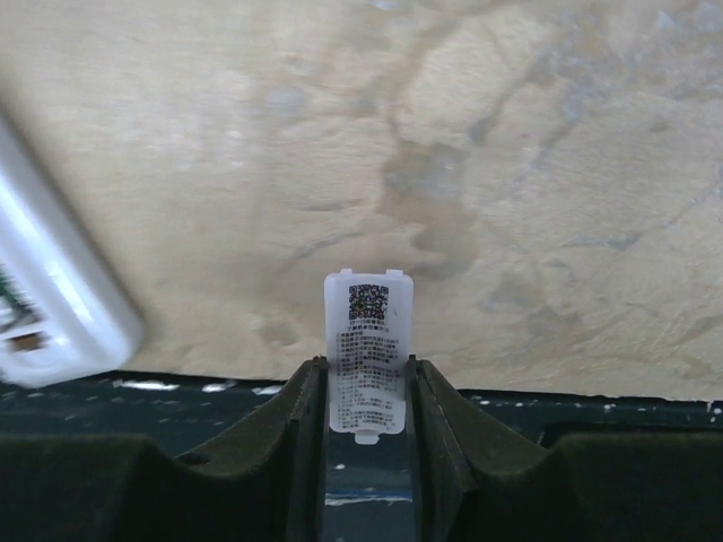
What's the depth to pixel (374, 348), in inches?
5.6 inches, roughly.
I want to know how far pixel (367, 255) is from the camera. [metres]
Depth: 0.158 metres.
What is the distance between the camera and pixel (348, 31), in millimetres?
I'd say 122 millimetres.
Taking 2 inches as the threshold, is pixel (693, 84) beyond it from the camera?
Yes.
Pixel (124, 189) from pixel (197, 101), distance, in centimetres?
About 3.6 centimetres apart.
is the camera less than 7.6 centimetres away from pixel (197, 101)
No.
